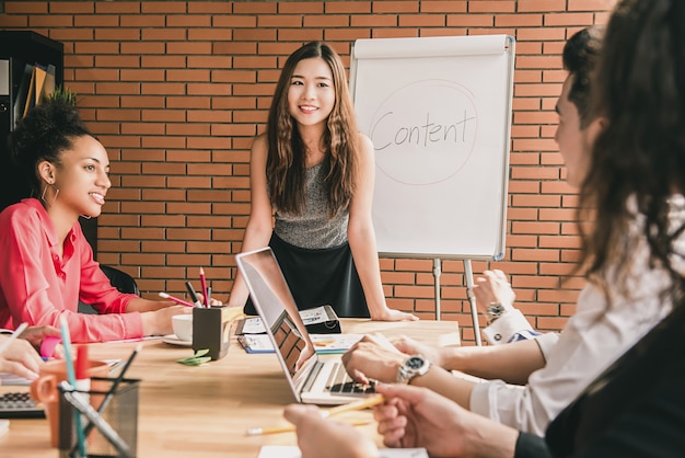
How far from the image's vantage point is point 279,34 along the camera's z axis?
3.59 metres

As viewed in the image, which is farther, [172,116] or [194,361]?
[172,116]

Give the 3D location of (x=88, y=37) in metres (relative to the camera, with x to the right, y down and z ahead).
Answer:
(-1.42, -1.07, 3.66)

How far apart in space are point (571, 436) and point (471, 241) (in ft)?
6.56

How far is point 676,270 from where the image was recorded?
28.9 inches

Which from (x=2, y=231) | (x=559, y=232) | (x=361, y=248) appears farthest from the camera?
(x=559, y=232)

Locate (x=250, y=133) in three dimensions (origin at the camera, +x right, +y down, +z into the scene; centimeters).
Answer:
(-52, -54, 367)

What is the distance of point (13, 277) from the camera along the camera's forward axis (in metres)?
1.68

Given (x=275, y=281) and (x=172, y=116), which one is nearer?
(x=275, y=281)

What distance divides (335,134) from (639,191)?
173 cm

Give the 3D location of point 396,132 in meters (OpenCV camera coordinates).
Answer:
(0.24, -0.43, 2.89)

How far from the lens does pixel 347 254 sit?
2.43m

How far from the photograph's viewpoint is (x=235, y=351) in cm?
158

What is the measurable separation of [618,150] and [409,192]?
2.21 meters

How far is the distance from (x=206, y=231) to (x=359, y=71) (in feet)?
4.40

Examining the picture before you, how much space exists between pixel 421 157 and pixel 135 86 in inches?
70.3

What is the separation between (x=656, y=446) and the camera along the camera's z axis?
1.76ft

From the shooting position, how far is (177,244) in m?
3.70

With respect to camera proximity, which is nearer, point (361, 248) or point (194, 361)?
point (194, 361)

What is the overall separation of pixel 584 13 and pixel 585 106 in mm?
2783

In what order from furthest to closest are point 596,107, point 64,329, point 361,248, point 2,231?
1. point 361,248
2. point 2,231
3. point 64,329
4. point 596,107

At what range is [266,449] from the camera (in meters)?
0.93

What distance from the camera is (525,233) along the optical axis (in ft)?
11.6
